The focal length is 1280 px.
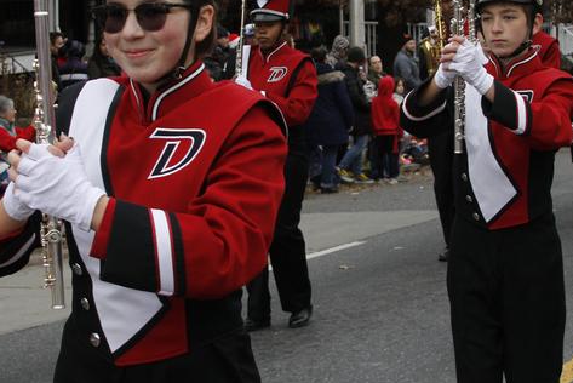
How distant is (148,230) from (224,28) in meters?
22.5

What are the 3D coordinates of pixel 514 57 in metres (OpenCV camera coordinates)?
(0.91, -0.53, 5.09)

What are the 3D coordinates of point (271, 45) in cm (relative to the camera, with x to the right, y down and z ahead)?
(-10, -96, 840)

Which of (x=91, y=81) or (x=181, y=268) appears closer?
(x=181, y=268)

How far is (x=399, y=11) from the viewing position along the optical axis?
2367 centimetres

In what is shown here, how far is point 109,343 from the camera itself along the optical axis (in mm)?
3083

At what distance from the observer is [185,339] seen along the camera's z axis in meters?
3.09

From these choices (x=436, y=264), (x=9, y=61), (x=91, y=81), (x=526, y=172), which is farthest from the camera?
(x=9, y=61)

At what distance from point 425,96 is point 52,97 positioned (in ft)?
7.06

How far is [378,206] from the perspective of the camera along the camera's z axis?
48.7ft

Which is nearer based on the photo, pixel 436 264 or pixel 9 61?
pixel 436 264

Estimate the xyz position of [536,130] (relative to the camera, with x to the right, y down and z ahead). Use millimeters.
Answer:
(920, -225, 4716)

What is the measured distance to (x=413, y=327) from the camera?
8362 millimetres

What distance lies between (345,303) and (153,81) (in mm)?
6244

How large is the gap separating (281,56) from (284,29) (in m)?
0.25

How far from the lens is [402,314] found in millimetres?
8775

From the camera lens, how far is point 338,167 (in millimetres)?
17114

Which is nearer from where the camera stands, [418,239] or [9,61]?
[418,239]

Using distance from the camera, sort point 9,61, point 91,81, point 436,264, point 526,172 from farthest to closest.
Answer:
point 9,61, point 436,264, point 526,172, point 91,81

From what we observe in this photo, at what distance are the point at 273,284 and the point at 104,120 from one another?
277 inches

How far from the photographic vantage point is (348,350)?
778cm

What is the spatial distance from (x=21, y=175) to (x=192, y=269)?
43 cm

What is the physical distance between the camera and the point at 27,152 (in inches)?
114
